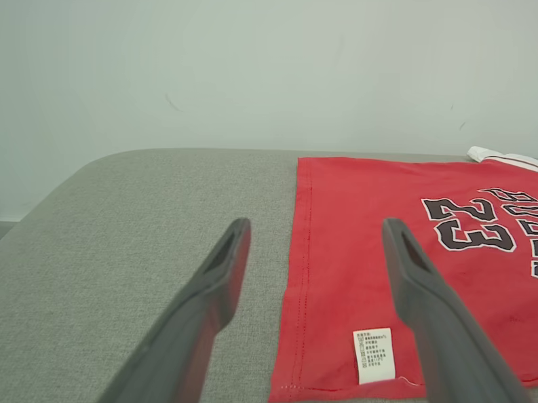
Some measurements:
What's the depth to the white label, in centimeters? Roughly is fine.
21 cm
